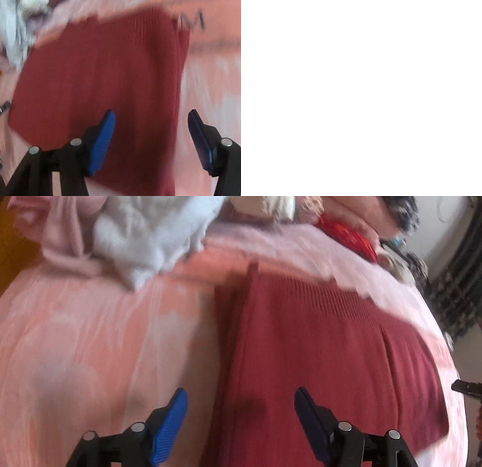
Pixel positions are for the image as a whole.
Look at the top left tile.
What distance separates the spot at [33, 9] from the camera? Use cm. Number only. 39.6
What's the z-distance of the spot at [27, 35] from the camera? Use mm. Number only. 471
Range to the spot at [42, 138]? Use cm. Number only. 31.0
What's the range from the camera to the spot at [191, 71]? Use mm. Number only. 183
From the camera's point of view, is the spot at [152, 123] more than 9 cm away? yep
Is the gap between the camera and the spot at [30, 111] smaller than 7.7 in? nope
